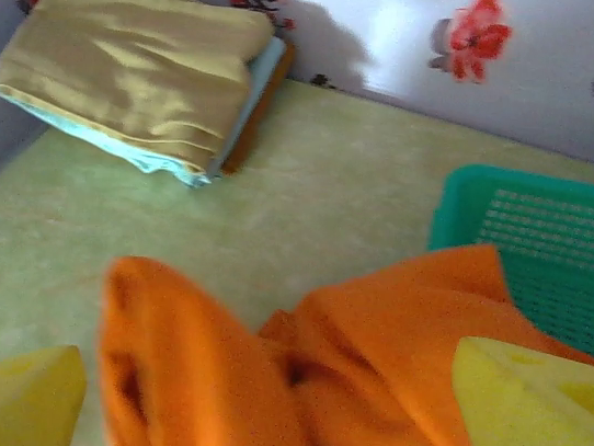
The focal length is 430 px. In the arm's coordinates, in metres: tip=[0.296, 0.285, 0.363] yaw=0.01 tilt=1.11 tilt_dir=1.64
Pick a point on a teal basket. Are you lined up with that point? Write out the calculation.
Teal basket: pixel (546, 223)
Going straight down, the gripper lands: below the picture
Gap right in the picture ≈ 0.239 m
Gap up in the picture ≈ 0.205 m
Picture right, in the arm's axes = (cos(yaw), sin(yaw)) = (cos(0.01), sin(0.01)) = (1.000, 0.010)
Picture up, in the arm's axes = (-sin(yaw), cos(yaw)) = (-0.010, 1.000)
Move = gap right × picture right + gap up × picture up = 0.239 × (1.000, 0.010) + 0.205 × (-0.010, 1.000) = (0.237, 0.207) m
New position = tip + move = (0.296, 0.285) + (0.237, 0.207) = (0.533, 0.492) m
Distance to move = √(0.237² + 0.207²) = 0.315 m
Lined up (within 0.02 m)? 0.315 ≥ 0.02, so no
